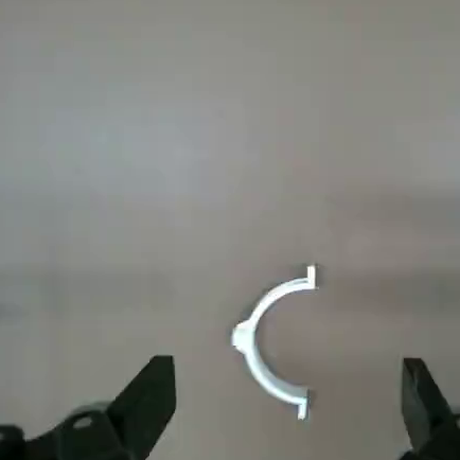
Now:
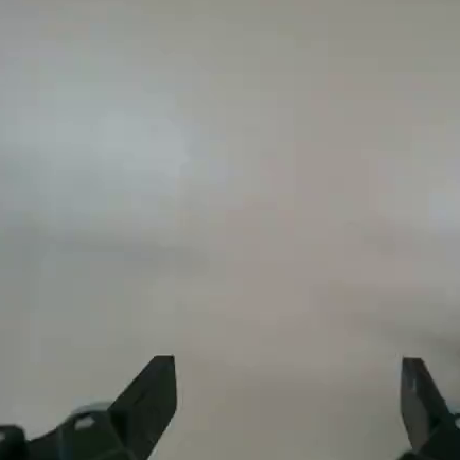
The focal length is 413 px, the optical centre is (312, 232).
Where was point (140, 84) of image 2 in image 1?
[235, 32]
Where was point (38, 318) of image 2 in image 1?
[155, 332]
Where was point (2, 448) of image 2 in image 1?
on the gripper
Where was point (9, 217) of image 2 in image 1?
[102, 219]
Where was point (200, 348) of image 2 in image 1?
[350, 337]
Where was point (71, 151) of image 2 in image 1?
[164, 127]
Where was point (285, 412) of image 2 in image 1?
[456, 395]
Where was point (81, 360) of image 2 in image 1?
[212, 373]
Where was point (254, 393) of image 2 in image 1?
hidden
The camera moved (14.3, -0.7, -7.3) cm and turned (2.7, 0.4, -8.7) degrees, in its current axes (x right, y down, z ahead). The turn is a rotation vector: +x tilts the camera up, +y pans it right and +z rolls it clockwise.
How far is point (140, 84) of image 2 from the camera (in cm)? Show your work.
Same point in image 1: (235, 32)
Lens distortion: small
With the camera's turn undone = (235, 32) rotated by (-2.7, -0.4, 8.7) degrees = (263, 46)
Parallax in x = 263 - 140 = 123 px
Pixels from centre = 263 - 312 = -49 px
Depth = (focal length · move right - pixels from centre · move ahead) / parallax = (413 · 14.3 - (-49) · (-7.3)) / 123 = (5905.9 - 357.7) / 123 = 5548.2 / 123 = 45.1 cm
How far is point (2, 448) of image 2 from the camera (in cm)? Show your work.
Same point in image 1: it moves with the camera, so can't triangulate
Estimated depth ≈ 9.0 cm
